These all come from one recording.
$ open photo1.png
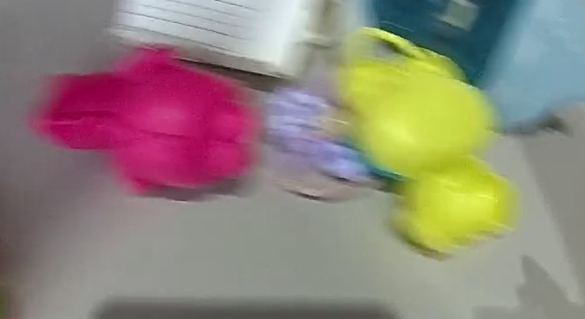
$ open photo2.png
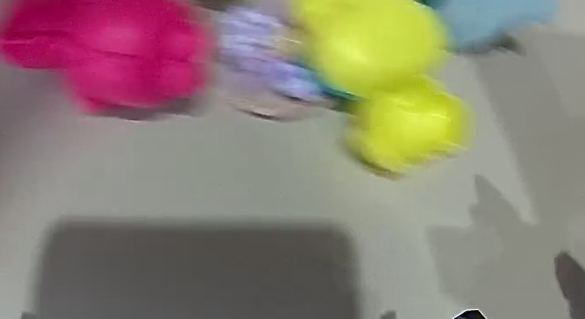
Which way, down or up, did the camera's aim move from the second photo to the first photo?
up
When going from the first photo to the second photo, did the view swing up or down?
down
